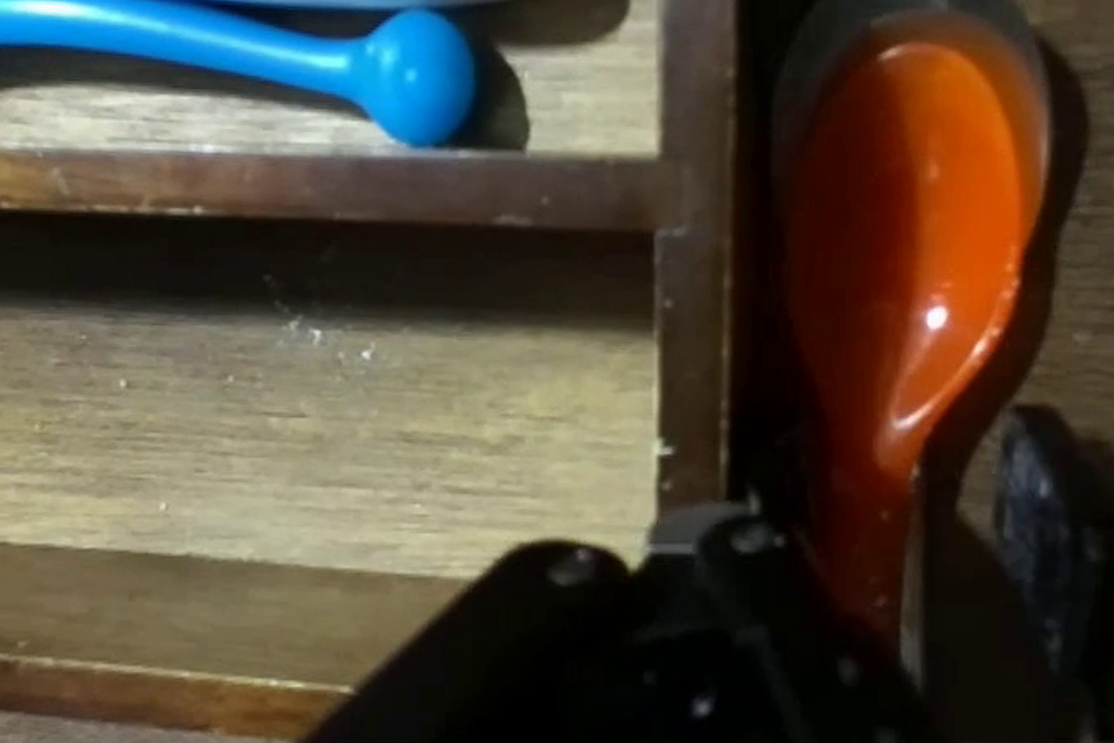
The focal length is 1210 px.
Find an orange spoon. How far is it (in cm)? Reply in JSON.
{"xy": [915, 99], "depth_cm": 16.7}
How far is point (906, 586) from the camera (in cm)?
18.8
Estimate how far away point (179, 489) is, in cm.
20.7
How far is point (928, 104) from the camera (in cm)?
16.7
